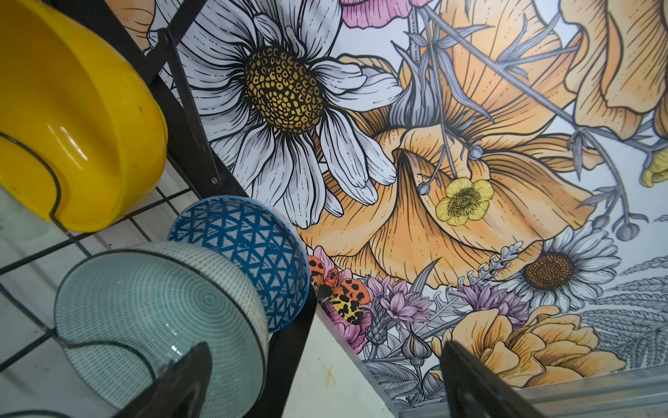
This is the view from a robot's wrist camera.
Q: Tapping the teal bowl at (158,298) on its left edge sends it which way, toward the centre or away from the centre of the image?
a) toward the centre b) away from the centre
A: a) toward the centre
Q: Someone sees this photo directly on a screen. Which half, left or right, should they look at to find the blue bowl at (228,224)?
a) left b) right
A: a) left
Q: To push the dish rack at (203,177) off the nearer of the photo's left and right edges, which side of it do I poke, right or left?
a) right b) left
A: a) right
